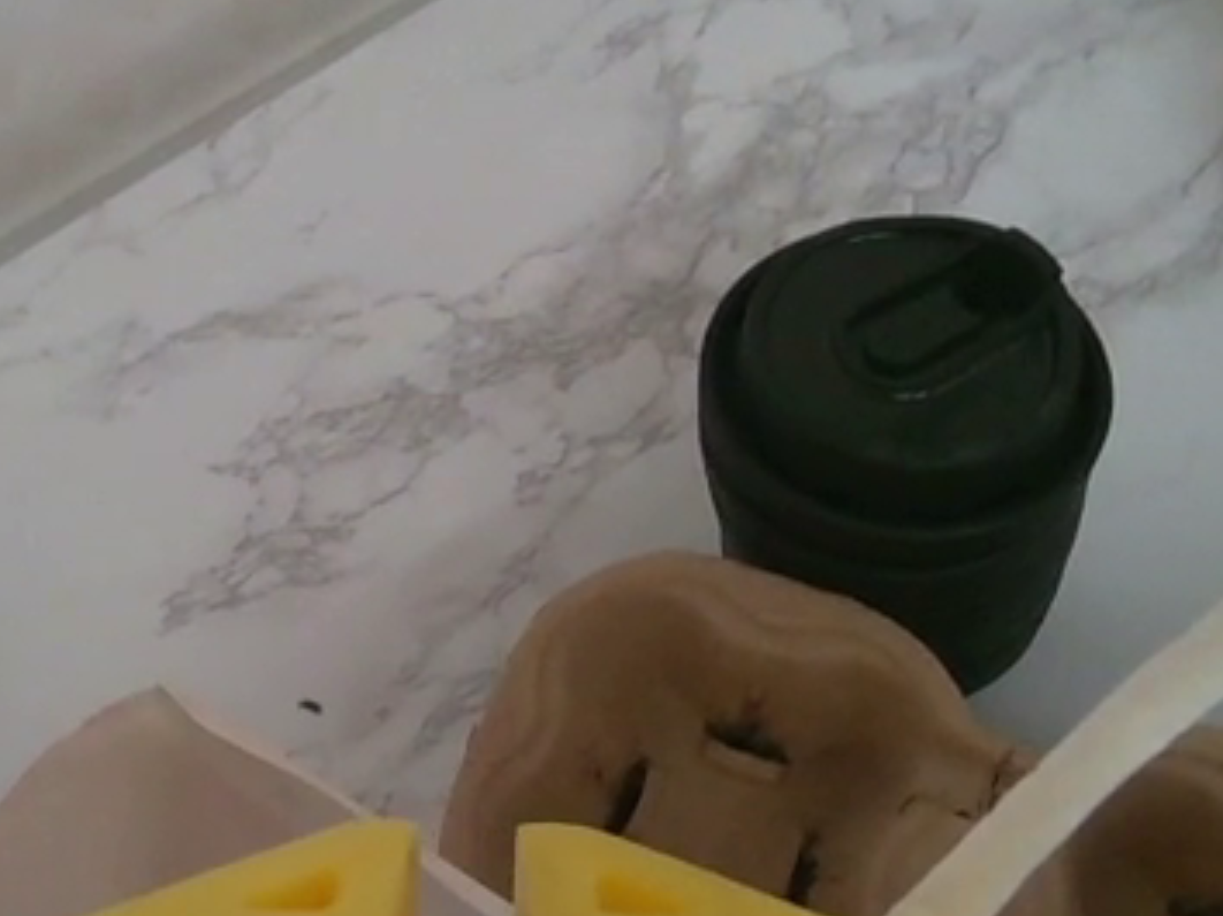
Query: Can you tell me if the lid is narrow enough for a gripper that opens to 6 cm? Write 1 for yes and 0 for no.
Result: 0
Query: If the camera stays put, does the lid need to go right or left to end up horizontally centred?
Result: left
